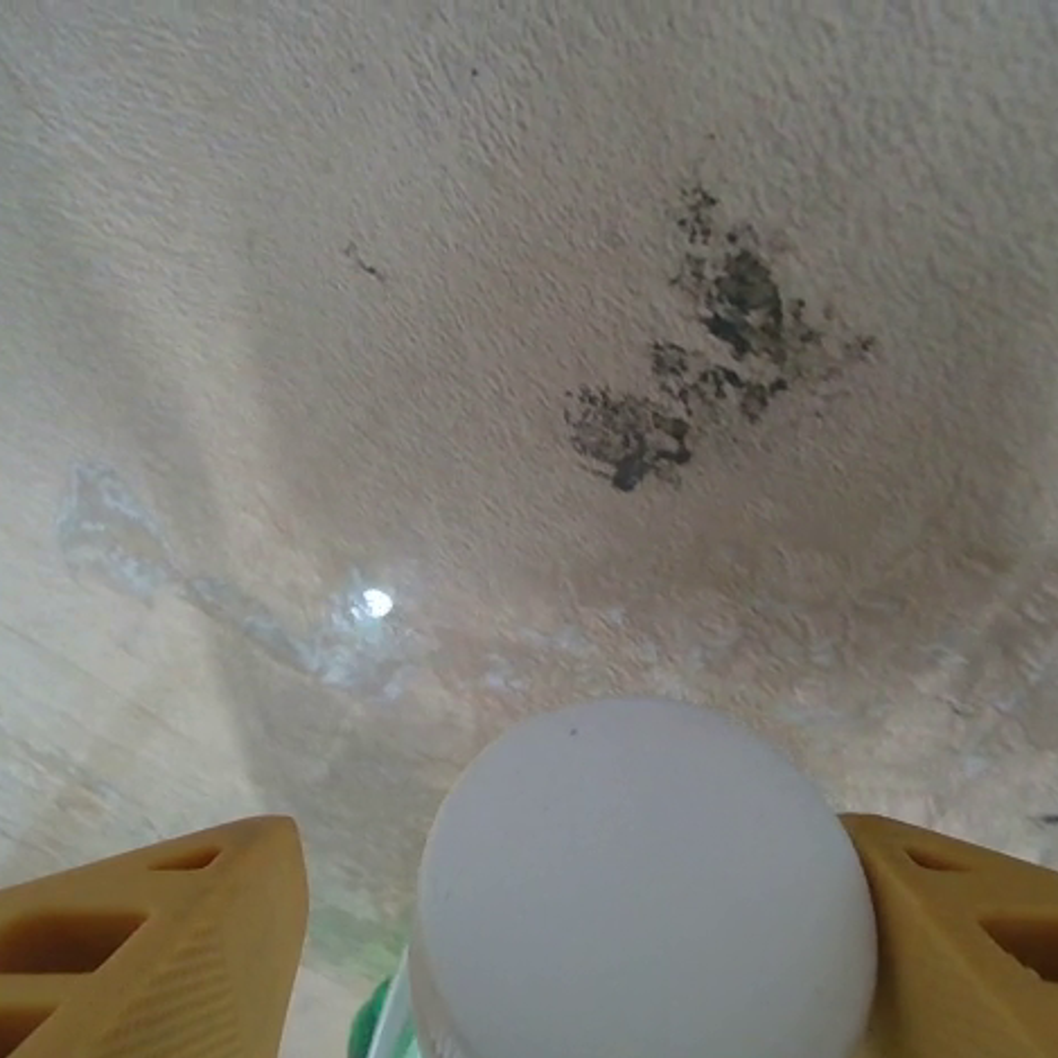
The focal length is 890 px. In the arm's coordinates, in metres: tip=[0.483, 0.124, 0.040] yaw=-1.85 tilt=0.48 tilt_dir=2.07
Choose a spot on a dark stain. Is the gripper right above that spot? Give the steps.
Dark stain: at (709, 359)
Going straight down, the gripper lands at: (634, 672)
Error right in the image ≈ 0.004 m
Error up in the image ≈ 0.047 m
Image right, in the arm's axes = (cos(yaw), sin(yaw)) = (cos(-1.85), sin(-1.85)) = (-0.276, -0.961)
Image up, in the arm's axes = (-sin(yaw), cos(yaw)) = (0.961, -0.276)
Move = error right · image right + error up · image up = 0.004 · (-0.276, -0.961) + 0.047 · (0.961, -0.276) = (0.044, -0.017) m
Goal = tip + move = (0.483, 0.124) + (0.044, -0.017) = (0.527, 0.107) m
Length of the move = √(0.044² + (-0.017)²) = 0.047 m
Lined up (within 0.02 m)? 0.047 ≥ 0.02, so no
